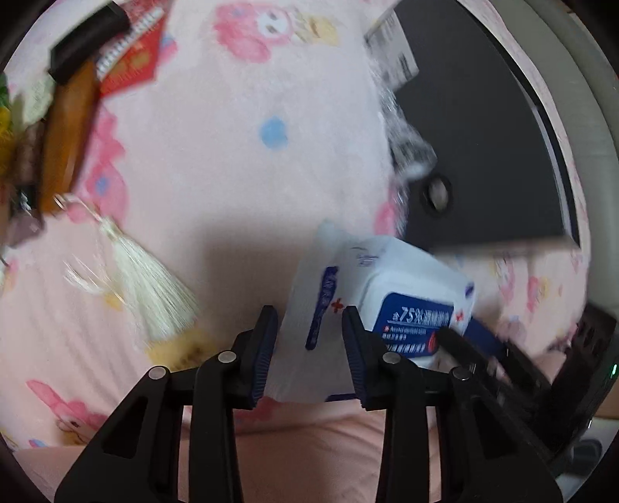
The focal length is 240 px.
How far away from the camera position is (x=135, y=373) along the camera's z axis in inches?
4.58

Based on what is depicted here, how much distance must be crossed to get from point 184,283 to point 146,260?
0.095 ft

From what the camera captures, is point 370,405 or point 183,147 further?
point 183,147

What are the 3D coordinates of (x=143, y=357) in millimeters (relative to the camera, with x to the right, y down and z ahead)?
(-110, 70, 119)

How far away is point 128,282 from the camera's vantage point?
0.12m

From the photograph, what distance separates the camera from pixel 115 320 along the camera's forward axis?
11.4 centimetres

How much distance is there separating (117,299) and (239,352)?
0.337ft

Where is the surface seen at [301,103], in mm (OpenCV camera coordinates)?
(-6, -117, 160)

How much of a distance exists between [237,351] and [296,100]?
0.18 m

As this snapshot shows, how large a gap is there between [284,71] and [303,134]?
66mm

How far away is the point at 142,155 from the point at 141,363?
140mm

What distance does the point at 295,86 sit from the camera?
6.24 inches

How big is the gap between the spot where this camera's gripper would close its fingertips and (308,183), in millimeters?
89

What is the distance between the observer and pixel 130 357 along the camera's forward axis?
0.12m

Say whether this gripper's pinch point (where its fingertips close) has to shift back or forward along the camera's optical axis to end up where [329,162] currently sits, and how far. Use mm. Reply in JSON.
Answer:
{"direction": "forward", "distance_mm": 37}

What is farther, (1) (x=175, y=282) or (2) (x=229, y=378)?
(1) (x=175, y=282)

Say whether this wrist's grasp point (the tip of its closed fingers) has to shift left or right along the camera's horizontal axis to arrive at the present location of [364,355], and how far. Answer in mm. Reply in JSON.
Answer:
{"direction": "right", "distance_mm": 21}

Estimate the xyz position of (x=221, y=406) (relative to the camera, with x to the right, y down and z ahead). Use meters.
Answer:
(-0.025, 0.044, 0.055)

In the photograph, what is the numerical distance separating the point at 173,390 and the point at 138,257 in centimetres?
9.6

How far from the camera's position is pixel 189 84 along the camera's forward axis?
12.9 centimetres

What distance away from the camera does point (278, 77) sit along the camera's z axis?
0.15 metres

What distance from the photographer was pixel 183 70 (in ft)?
0.41

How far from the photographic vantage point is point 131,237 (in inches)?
4.70

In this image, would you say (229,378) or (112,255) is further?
(112,255)

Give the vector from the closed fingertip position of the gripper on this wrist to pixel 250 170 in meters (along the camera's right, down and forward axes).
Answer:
(-0.038, -0.089, 0.018)
